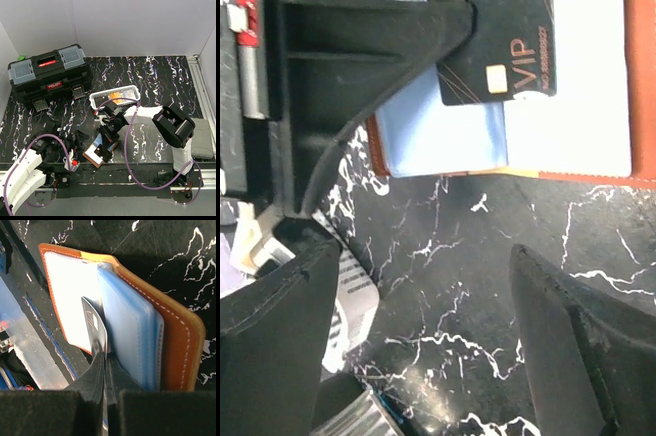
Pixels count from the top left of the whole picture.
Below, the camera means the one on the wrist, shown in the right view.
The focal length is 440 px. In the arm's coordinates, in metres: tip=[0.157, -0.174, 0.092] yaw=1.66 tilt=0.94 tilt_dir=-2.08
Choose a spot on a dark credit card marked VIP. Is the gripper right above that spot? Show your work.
Dark credit card marked VIP: at (504, 38)
Spot straight below the gripper: (560, 191)
Offset right in the image: about -0.029 m
Offset up in the image: about 0.064 m
Image right, in the arm's axes = (cos(yaw), sin(yaw)) = (cos(1.66), sin(1.66)) = (-0.089, 0.996)
Image up, in the arm's axes = (-sin(yaw), cos(yaw)) = (-0.996, -0.089)
Move = offset right * image right + offset up * image up = -0.029 * (-0.089, 0.996) + 0.064 * (-0.996, -0.089) = (-0.061, -0.035) m
Target = tip + move = (0.157, -0.174) + (-0.061, -0.035) = (0.096, -0.209) m
Length of the move = sqrt((-0.061)^2 + (-0.035)^2) = 0.070 m
Lined up (within 0.02 m)? 0.070 >= 0.02, so no
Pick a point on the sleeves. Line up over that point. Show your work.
Sleeves: at (576, 114)
Spot straight below the gripper: (560, 191)
Offset right in the image: about 0.006 m
Offset up in the image: about 0.037 m
Image right, in the arm's axes = (cos(yaw), sin(yaw)) = (cos(1.66), sin(1.66)) = (-0.089, 0.996)
Image up, in the arm's axes = (-sin(yaw), cos(yaw)) = (-0.996, -0.089)
Move = offset right * image right + offset up * image up = 0.006 * (-0.089, 0.996) + 0.037 * (-0.996, -0.089) = (-0.037, 0.003) m
Target = tip + move = (0.157, -0.174) + (-0.037, 0.003) = (0.120, -0.171) m
Length of the move = sqrt((-0.037)^2 + 0.003^2) = 0.037 m
Already lined up (within 0.02 m)? 0.037 >= 0.02, so no
